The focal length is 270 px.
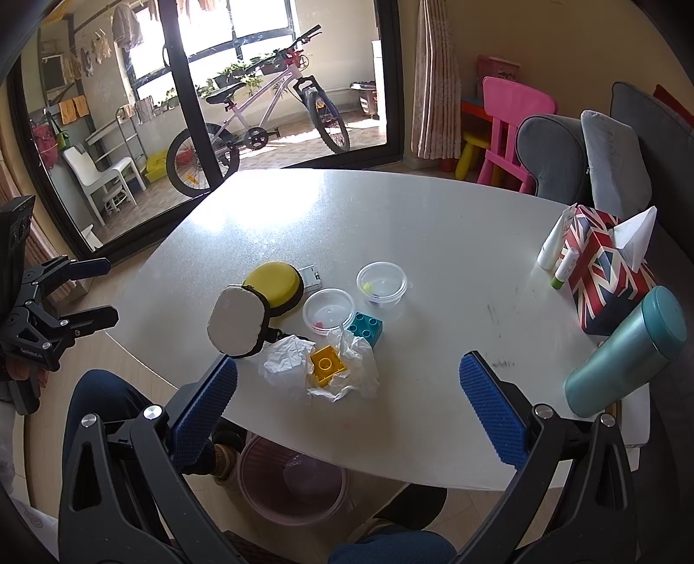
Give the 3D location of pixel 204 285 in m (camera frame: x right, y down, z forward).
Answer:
(-0.224, 0.007, 0.378)

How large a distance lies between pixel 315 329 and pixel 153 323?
0.913 feet

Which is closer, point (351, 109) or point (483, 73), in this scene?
point (483, 73)

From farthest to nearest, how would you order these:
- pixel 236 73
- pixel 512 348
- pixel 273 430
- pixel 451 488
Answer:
pixel 236 73 > pixel 512 348 > pixel 273 430 > pixel 451 488

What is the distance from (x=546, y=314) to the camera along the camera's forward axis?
10.93 inches

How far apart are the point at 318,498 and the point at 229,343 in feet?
1.632

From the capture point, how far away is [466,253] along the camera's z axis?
365mm

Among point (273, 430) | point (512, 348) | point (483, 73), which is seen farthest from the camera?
point (483, 73)

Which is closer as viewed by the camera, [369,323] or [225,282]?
[369,323]

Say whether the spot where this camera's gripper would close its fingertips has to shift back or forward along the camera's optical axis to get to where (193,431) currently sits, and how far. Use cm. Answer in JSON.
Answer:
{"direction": "back", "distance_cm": 6.2}

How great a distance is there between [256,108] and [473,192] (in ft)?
4.795

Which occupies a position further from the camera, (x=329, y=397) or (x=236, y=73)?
(x=236, y=73)

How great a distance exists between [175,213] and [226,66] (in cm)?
185.3

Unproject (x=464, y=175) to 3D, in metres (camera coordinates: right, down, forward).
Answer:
(0.669, -0.601, 1.338)

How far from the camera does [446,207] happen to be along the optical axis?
1.460 feet

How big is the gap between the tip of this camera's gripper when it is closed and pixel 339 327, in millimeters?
148

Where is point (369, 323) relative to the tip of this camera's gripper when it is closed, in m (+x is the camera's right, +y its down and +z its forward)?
(0.023, 0.008, 0.149)

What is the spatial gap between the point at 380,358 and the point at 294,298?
12.2 centimetres

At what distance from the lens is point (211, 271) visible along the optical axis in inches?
15.71

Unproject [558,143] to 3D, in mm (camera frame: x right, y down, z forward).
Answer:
(501, -326, 421)

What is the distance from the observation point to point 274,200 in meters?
0.519

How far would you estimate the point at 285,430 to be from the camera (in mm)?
231

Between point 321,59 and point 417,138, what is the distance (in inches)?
59.96

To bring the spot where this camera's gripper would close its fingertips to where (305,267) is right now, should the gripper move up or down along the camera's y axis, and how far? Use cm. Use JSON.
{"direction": "up", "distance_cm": 5.7}

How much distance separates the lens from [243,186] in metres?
0.595

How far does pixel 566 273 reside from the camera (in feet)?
0.901

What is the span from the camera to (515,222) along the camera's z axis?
1.323ft
